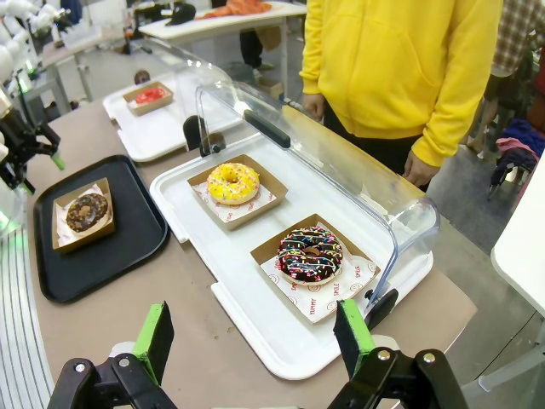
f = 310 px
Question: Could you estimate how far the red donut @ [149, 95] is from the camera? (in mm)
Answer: 840 mm

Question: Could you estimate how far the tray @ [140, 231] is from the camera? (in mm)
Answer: 541 mm

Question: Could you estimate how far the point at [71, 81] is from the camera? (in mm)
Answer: 2627 mm

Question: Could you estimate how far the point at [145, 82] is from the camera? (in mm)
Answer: 943 mm

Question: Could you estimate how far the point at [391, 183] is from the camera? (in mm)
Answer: 325 mm

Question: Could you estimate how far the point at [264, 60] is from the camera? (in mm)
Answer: 2670 mm

